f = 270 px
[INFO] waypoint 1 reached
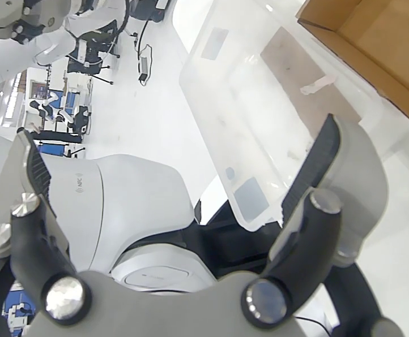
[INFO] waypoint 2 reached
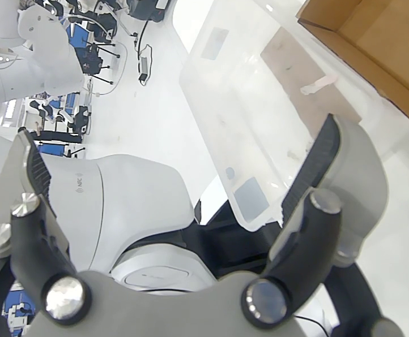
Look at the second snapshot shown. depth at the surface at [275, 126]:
41.8 centimeters.
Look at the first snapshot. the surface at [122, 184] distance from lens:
50.7 centimeters.
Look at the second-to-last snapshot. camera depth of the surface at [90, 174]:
49.2 centimeters.
